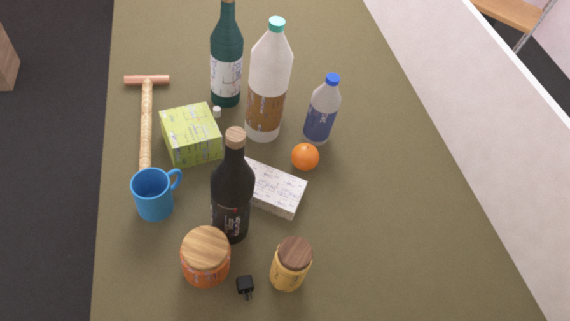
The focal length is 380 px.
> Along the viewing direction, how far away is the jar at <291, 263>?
637 millimetres
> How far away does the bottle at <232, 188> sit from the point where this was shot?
613 millimetres
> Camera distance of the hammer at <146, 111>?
912 millimetres
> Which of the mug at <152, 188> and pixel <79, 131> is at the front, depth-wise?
the mug at <152, 188>
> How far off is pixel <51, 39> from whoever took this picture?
2196 millimetres
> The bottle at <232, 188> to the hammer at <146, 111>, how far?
421 millimetres
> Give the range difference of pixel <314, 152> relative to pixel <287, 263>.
235 millimetres
